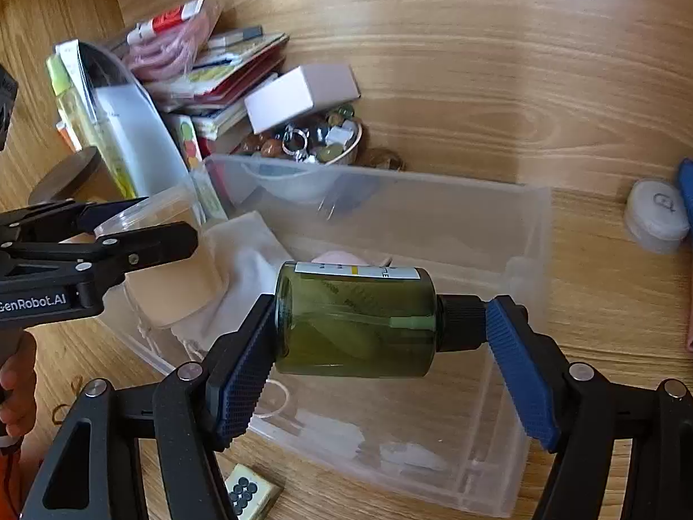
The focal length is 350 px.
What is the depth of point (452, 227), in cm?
22.2
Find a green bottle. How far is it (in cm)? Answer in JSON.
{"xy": [357, 320], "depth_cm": 10.0}
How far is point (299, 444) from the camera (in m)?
0.101
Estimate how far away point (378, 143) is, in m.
0.338
